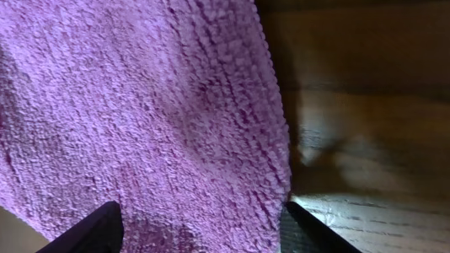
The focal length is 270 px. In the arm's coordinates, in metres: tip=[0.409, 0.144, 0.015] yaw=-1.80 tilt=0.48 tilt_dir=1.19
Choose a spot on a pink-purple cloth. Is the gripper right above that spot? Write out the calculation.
Pink-purple cloth: at (105, 98)
Spot straight below the gripper: (218, 195)
Gap right in the image ≈ -0.061 m
Gap up in the image ≈ 0.031 m
Image right, in the arm's axes = (cos(yaw), sin(yaw)) = (cos(-1.80), sin(-1.80)) = (-0.227, -0.974)
Image up, in the arm's axes = (-sin(yaw), cos(yaw)) = (0.974, -0.227)
Move = gap right × image right + gap up × image up = -0.061 × (-0.227, -0.974) + 0.031 × (0.974, -0.227) = (0.044, 0.052) m
Goal = tip + move = (0.409, 0.144) + (0.044, 0.052) = (0.453, 0.196) m
Length of the move = √(0.044² + 0.052²) = 0.068 m
Lined up (within 0.02 m)? 0.068 ≥ 0.02, so no
